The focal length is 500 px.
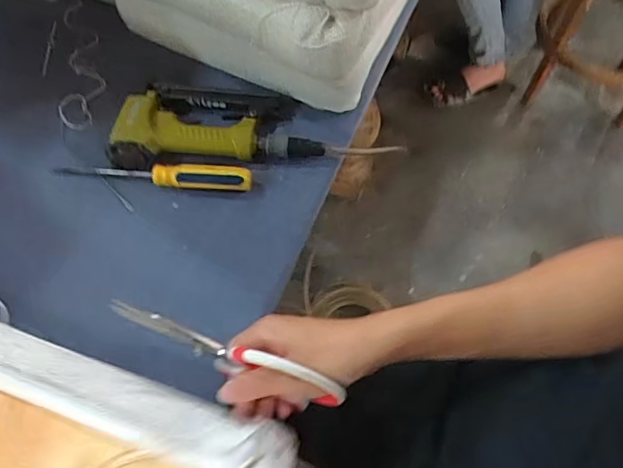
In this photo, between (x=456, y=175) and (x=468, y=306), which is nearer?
(x=468, y=306)

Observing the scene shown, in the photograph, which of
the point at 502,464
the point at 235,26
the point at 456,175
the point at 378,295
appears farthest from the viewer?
the point at 456,175

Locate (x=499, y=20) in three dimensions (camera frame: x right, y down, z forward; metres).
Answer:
(0.533, -0.604, 1.414)

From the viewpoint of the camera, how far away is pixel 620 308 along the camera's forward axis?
1.192 ft

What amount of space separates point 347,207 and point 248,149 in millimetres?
804

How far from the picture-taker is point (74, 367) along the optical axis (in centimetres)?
42.4

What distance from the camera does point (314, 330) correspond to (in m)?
0.40

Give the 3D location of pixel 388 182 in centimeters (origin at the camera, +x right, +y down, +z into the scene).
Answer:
(22.1, -14.6, 142.2)

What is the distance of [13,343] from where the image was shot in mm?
432

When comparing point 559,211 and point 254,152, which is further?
point 559,211

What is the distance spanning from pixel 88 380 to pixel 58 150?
350 millimetres

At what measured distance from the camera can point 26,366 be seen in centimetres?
42.0

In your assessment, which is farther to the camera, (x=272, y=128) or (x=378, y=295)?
(x=378, y=295)

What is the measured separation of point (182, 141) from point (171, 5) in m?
0.17

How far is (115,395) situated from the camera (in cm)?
41.1

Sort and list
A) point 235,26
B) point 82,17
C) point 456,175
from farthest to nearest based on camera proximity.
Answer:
point 456,175, point 82,17, point 235,26

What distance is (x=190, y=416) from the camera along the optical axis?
0.40m

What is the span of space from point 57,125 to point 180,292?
302mm

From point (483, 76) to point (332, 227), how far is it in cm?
69.8

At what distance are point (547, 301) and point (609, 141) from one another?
1.47m

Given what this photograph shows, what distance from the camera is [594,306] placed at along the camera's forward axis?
1.213ft

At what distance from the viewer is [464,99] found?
162.3 cm

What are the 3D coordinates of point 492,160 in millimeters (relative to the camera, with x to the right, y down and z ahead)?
(544, -221, 1502)
